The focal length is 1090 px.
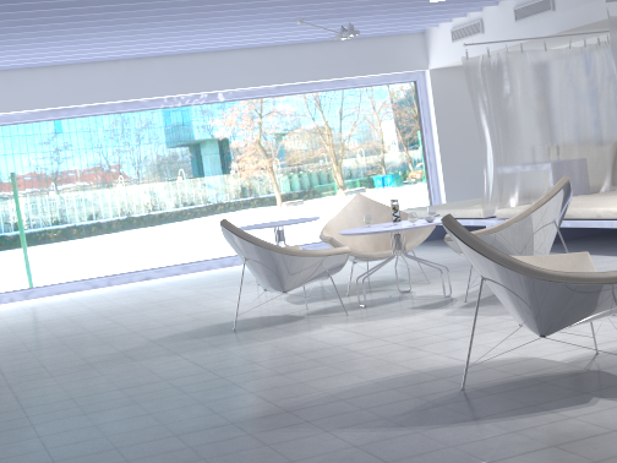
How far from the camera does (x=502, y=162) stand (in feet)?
33.9

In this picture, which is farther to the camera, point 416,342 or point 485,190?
point 485,190

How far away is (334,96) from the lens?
576 inches

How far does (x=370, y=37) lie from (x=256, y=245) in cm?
629

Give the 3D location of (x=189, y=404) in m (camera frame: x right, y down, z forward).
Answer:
(-0.56, 0.81, 5.14)

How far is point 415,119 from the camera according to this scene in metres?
15.1

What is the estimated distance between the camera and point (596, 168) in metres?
10.7

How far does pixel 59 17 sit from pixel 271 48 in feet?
13.0

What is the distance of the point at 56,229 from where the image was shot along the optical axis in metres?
13.4

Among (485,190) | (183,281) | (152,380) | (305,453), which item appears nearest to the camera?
(305,453)

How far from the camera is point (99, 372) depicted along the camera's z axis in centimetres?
638

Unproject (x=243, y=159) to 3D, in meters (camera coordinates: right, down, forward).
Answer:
(-0.86, -0.94, 14.21)

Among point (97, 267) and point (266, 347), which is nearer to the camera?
point (266, 347)

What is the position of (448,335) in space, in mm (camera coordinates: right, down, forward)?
(784, 577, 6074)

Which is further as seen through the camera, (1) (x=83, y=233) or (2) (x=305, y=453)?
(1) (x=83, y=233)

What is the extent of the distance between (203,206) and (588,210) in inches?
253

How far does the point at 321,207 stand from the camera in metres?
14.6

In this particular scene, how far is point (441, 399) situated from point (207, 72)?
324 inches

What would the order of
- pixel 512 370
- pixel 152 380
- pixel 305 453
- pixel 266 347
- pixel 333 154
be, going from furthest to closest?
pixel 333 154 → pixel 266 347 → pixel 152 380 → pixel 512 370 → pixel 305 453

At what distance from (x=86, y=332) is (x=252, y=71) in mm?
4948

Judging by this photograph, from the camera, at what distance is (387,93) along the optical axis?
587 inches

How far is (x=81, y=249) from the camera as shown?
1351cm

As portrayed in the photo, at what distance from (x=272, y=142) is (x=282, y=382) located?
920 cm
